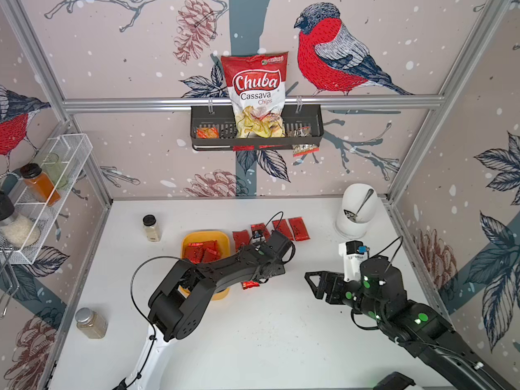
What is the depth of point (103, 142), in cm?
108.3
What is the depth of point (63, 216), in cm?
99.4
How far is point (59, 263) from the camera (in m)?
0.961
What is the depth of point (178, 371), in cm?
81.3
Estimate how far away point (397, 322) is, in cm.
52.9
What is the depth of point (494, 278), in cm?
79.0
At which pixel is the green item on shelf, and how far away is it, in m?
(54, 169), 0.768 m
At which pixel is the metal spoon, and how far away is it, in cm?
(352, 217), 110.2 cm
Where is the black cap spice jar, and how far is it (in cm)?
(152, 230), 104.4 cm
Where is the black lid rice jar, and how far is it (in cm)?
(22, 233), 66.2 cm
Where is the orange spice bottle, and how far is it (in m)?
(41, 187), 0.746 m
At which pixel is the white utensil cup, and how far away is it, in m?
(358, 208), 1.054 m
